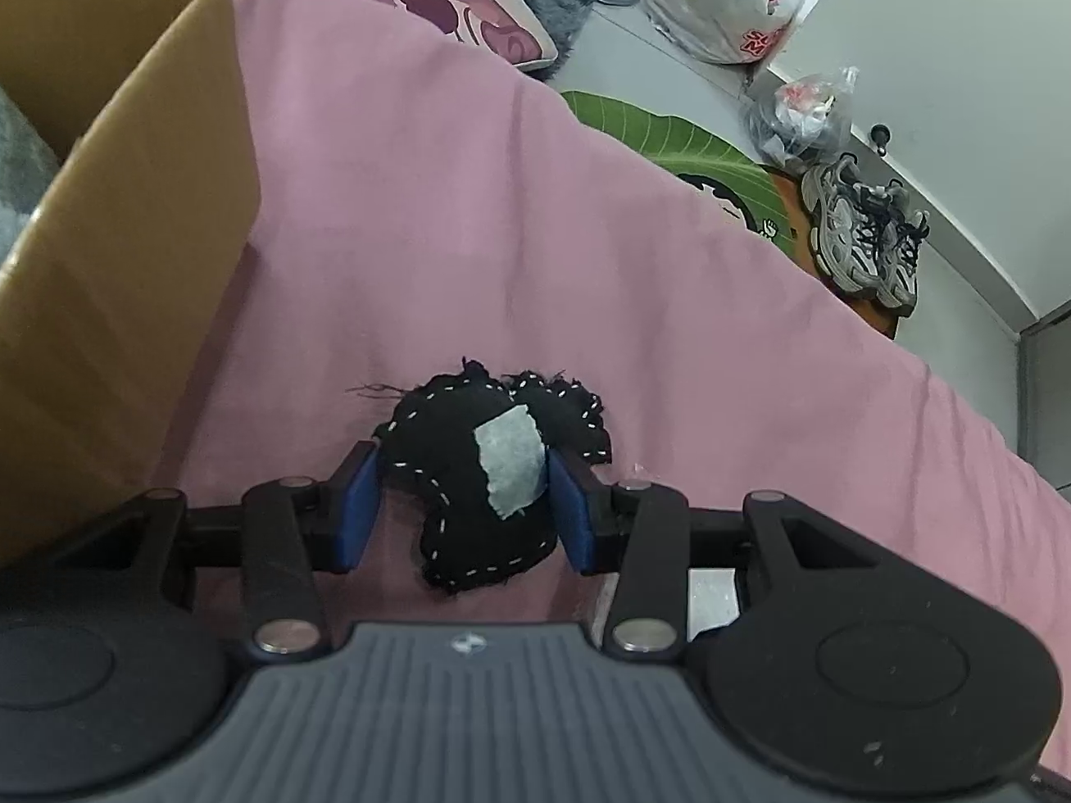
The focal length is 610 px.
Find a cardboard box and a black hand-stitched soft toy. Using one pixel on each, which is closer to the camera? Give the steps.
Cardboard box: at (70, 374), depth ≈ 7.8 cm
Black hand-stitched soft toy: at (465, 440), depth ≈ 13.6 cm
Compare the depths: 7.8 < 13.6
Closer: cardboard box
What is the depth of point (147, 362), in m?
0.106
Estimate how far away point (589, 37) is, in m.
0.979
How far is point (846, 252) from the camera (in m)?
0.809
